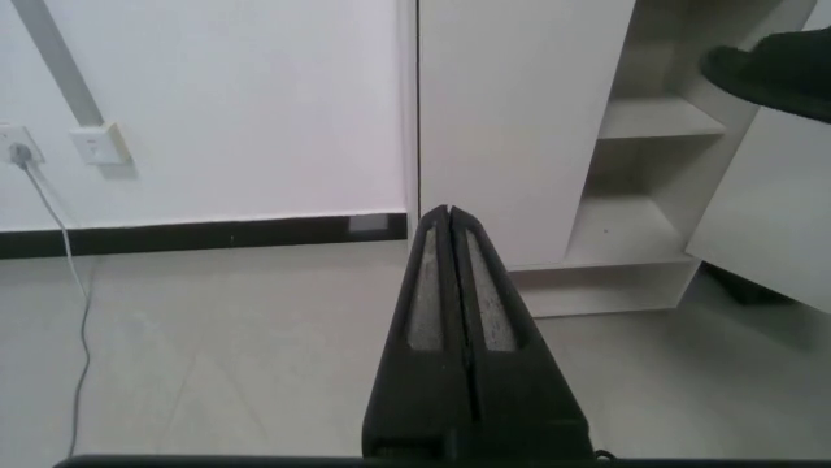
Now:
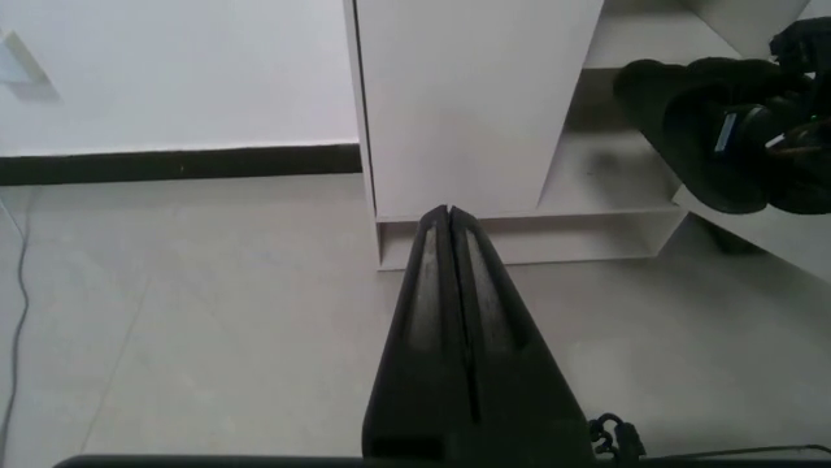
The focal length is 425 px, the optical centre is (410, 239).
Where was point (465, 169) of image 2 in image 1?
[503, 225]
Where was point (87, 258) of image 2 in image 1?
[146, 318]
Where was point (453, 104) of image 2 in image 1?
[495, 169]
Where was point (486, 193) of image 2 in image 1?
[520, 247]
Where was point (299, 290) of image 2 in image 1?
[345, 345]
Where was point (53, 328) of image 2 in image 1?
[113, 383]
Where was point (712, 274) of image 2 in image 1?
[730, 324]
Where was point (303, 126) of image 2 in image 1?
[347, 198]
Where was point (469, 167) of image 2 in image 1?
[506, 223]
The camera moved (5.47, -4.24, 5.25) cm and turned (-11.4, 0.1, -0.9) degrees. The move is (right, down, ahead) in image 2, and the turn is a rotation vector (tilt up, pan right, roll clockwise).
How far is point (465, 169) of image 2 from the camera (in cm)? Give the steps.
In image 1: (503, 225)
Lens distortion: small
Corrected for the turn = (503, 225) rotated by (11.4, -0.1, 0.9) degrees = (506, 140)
Disparity in x = 506 - 465 = 41 px
Pixels from centre = 506 - 410 = 96 px
Depth = (focal length * move right - pixels from centre * move ahead) / disparity = (425 * 5.47 - 96 * 5.25) / 41 = (2324.75 - 504) / 41 = 1820.75 / 41 = 44.4 cm
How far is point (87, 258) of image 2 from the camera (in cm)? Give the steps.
In image 1: (146, 318)
Lens distortion: small
Corrected for the turn = (146, 318) rotated by (11.4, -0.1, 0.9) degrees = (149, 229)
Disparity in x = 149 - 87 = 62 px
Pixels from centre = 149 - 410 = -261 px
Depth = (focal length * move right - pixels from centre * move ahead) / disparity = (425 * 5.47 - (-261) * 5.25) / 62 = (2324.75 - (-1370.25)) / 62 = 3695 / 62 = 59.6 cm
